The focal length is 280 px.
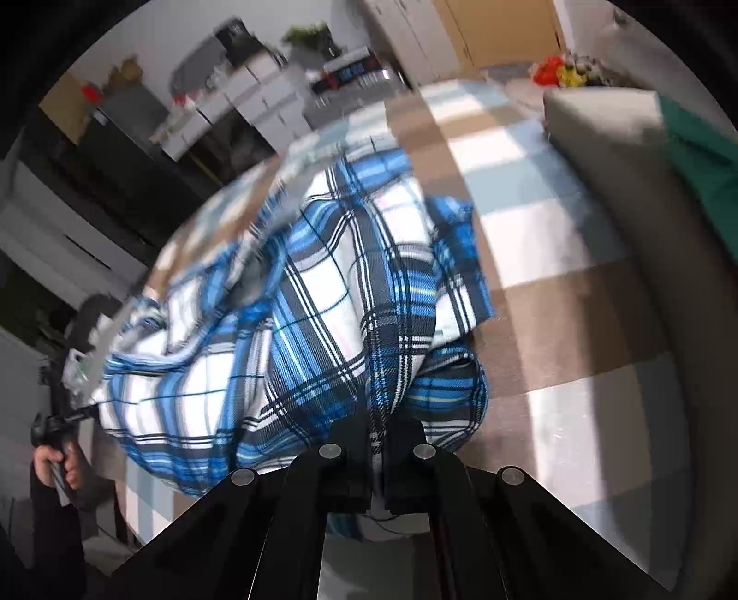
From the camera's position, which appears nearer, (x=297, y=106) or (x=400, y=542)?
(x=400, y=542)

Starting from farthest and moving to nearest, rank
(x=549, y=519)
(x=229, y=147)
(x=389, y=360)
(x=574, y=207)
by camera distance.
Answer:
(x=229, y=147) > (x=574, y=207) > (x=389, y=360) > (x=549, y=519)

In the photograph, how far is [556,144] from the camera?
16.7cm

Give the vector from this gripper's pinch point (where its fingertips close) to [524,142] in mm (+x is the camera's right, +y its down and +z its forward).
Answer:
(136, -197, 71)

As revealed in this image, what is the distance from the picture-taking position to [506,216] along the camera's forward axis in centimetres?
17.1

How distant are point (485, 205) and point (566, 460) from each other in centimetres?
17.3

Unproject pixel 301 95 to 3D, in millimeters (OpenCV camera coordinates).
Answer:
(-353, -1040, 1009)

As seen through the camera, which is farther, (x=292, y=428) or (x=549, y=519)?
(x=292, y=428)

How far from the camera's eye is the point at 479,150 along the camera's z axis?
0.724 feet

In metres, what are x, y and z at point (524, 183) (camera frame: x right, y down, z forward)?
(0.113, -0.102, 0.179)

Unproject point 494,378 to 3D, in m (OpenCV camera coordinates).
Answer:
(0.058, 0.031, 0.129)

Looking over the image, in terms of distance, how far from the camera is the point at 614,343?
106 millimetres

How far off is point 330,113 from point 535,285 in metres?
1.177

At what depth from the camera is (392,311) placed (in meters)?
0.111

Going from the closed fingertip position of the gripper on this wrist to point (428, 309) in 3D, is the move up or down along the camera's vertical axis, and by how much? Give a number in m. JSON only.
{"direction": "up", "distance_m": 0.039}

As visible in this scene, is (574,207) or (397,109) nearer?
(574,207)

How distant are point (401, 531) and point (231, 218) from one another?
45.6 centimetres

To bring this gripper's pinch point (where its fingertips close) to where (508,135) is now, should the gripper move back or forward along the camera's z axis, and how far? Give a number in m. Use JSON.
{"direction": "forward", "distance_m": 0.084}

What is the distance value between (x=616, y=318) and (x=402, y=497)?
138 millimetres

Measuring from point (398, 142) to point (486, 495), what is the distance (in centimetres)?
33.5

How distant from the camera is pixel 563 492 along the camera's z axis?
0.290 ft

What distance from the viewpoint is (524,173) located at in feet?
0.601

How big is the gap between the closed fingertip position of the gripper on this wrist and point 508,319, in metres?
0.077

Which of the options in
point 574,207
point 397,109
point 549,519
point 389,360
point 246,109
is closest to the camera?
point 549,519

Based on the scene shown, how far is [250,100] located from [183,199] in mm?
818

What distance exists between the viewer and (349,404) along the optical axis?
11.6cm

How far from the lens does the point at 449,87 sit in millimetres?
316
